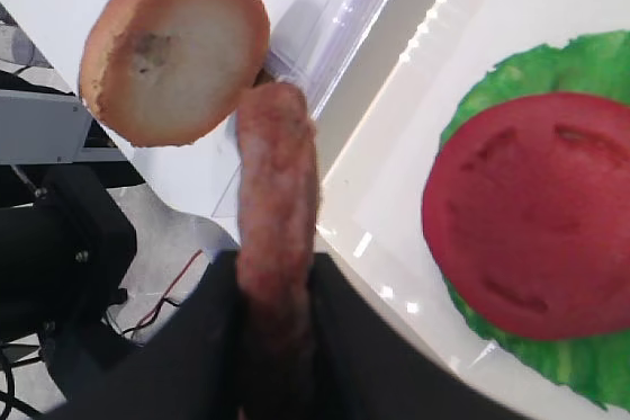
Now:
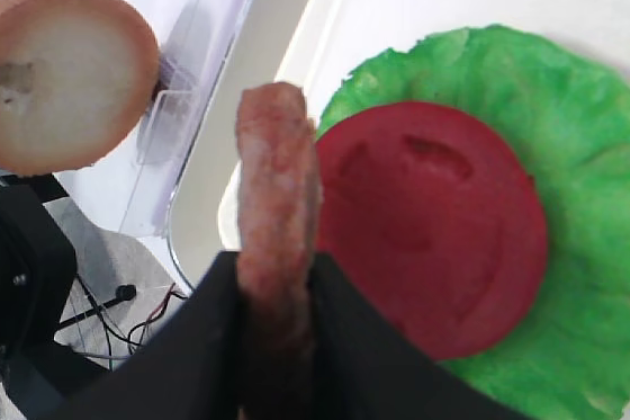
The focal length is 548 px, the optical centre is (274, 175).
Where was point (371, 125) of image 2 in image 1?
[521, 113]
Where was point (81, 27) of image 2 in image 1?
[215, 8]
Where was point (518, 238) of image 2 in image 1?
out of view
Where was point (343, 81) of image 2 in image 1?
[488, 73]
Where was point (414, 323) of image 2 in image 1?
[553, 301]
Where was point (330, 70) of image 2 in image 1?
[454, 66]
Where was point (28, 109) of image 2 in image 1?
[156, 82]
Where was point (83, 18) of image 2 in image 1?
[219, 0]
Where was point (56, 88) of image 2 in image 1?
[182, 64]
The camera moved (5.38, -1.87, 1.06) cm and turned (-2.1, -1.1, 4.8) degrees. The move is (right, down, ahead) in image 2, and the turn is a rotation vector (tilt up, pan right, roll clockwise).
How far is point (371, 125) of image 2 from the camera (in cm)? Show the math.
Match in image 1: (521, 113)
Lens distortion: small
Without the rotation = (521, 113) rotated by (2.1, 1.1, -4.8) degrees = (528, 71)
Parallax in x = 528 − 371 = 157 px
Pixels from centre = 528 − 274 = 254 px
Depth = (focal length × move right − pixels from centre × move ahead) ÷ parallax = (548 × 5.38 − 254 × 1.06) ÷ 157 = (2948.24 − 269.24) ÷ 157 = 2679 ÷ 157 = 17.1 cm
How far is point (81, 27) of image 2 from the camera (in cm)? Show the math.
Match in image 1: (215, 8)
Lens distortion: small
Without the rotation = (215, 8) rotated by (2.1, 1.1, -4.8) degrees = (210, -9)
Parallax in x = 210 − 81 = 129 px
Pixels from centre = 210 − 274 = -64 px
Depth = (focal length × move right − pixels from centre × move ahead) ÷ parallax = (548 × 5.38 − (-64) × 1.06) ÷ 129 = (2948.24 − (-67.84)) ÷ 129 = 3016.08 ÷ 129 = 23.4 cm
